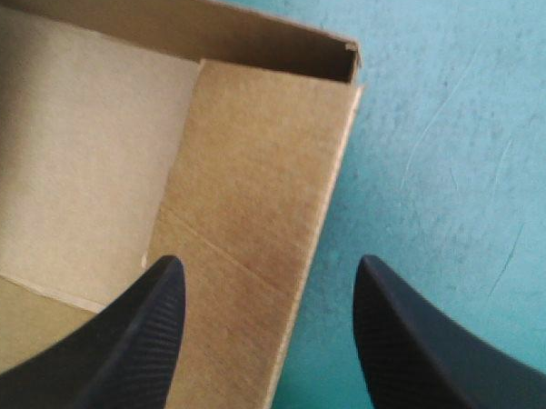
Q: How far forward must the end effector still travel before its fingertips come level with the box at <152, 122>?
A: 17.8 centimetres.
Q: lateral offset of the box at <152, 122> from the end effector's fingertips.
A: Left by 7.2 centimetres.
